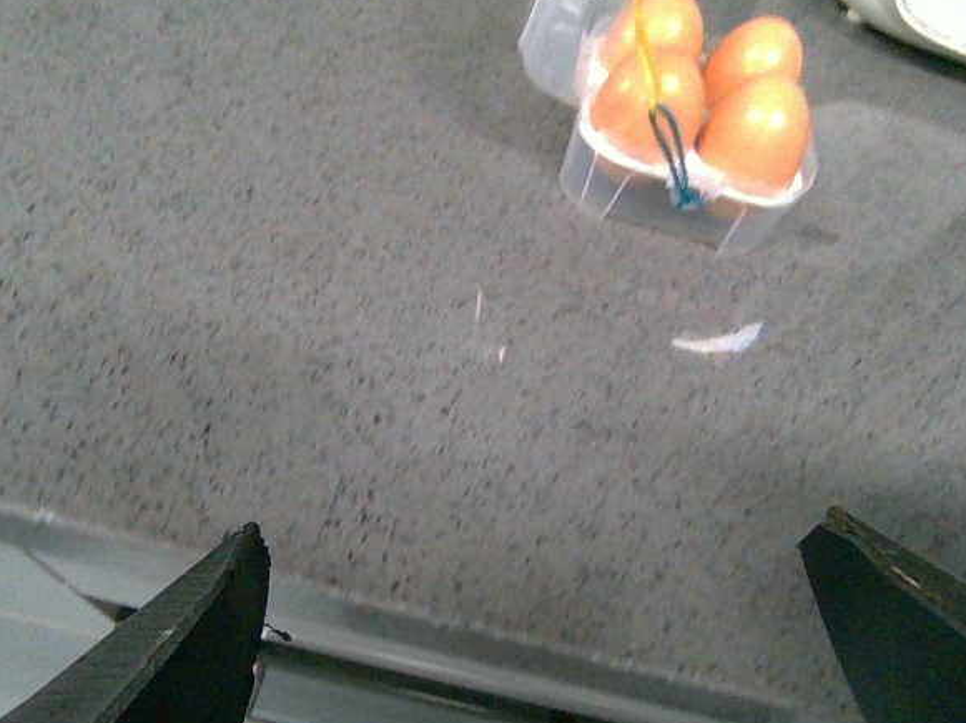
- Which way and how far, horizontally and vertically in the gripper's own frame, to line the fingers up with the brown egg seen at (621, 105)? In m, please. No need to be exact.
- You'd move 0.05 m right and 0.04 m up.
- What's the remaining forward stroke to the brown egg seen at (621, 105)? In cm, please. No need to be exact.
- 20 cm or so.
